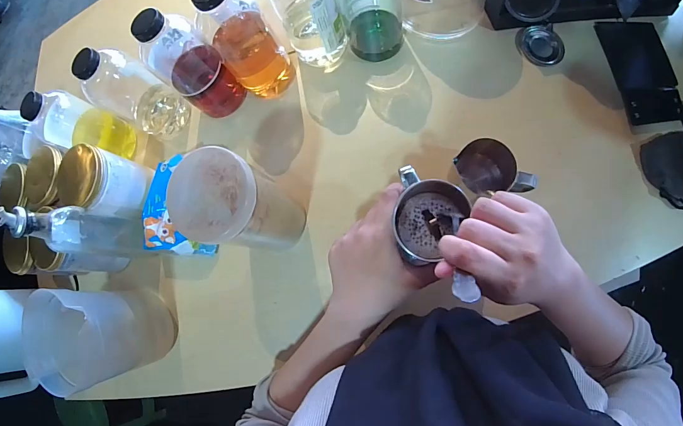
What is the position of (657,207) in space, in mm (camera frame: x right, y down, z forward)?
(483, -6, 448)

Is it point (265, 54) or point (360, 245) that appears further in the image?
point (265, 54)

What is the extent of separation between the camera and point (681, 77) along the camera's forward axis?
1.433ft

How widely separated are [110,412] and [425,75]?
159.1 centimetres

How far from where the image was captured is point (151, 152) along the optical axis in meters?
0.59

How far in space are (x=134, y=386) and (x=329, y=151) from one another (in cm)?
50.5

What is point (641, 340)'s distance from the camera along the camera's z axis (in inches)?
11.83

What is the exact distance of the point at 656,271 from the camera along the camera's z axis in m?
1.24

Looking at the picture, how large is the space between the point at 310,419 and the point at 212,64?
433mm

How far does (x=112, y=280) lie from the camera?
58.7 centimetres

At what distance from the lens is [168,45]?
0.46 m

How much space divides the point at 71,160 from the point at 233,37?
27.5cm

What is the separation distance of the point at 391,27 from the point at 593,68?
334 mm

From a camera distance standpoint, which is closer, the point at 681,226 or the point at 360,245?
the point at 360,245

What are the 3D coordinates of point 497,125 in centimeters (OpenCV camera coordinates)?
(22.2, -12.6, 51.4)

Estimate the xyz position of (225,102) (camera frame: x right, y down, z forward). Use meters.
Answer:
(-0.180, -0.168, 0.558)

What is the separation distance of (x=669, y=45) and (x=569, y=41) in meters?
0.21

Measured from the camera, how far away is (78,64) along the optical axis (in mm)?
368

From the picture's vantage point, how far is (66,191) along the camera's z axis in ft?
1.39

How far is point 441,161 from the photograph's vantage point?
51.6 centimetres
